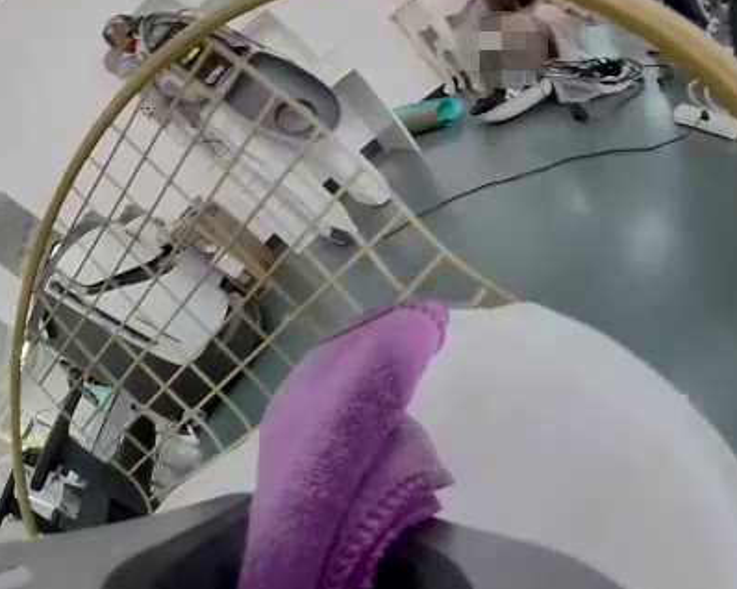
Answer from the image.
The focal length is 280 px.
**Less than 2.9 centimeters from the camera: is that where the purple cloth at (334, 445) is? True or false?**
false

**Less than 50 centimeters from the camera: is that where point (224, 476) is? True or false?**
true

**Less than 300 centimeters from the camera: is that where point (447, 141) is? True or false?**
true

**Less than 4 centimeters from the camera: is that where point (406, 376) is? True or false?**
false

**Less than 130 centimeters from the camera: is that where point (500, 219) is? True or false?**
true

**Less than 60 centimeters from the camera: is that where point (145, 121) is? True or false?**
false

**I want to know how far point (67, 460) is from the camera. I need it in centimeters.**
25.5

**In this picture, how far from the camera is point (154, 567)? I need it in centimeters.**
3.0

